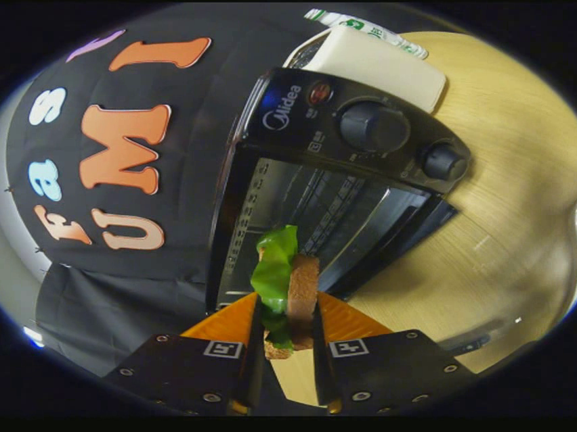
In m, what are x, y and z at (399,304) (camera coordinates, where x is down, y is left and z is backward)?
(0.109, -0.119, -0.199)

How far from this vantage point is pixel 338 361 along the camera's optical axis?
62mm

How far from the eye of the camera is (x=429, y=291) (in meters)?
0.17

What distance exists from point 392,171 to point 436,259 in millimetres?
113

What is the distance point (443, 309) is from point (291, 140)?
0.20m

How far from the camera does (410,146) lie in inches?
4.74

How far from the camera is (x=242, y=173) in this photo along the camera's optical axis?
0.12 metres

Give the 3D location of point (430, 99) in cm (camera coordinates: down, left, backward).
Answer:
(-14.3, -15.1, -16.8)

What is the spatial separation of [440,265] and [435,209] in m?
0.06

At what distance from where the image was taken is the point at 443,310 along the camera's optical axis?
148 millimetres

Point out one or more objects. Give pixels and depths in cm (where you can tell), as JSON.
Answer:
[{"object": "light wooden table", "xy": [512, 189]}, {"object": "wire rack", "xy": [320, 210]}, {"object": "cream-coloured box", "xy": [382, 67], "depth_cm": 14.3}, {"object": "black toaster oven", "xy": [335, 183]}, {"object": "green lettuce leaf", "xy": [274, 271]}]

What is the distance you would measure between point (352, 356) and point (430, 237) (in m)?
0.17

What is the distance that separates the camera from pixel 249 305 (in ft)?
0.39

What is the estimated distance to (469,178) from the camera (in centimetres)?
14.7

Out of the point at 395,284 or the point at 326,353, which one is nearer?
the point at 326,353

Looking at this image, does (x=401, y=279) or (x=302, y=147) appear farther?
(x=401, y=279)

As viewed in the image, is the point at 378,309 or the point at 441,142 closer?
the point at 441,142

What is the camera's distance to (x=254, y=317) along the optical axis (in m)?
0.11
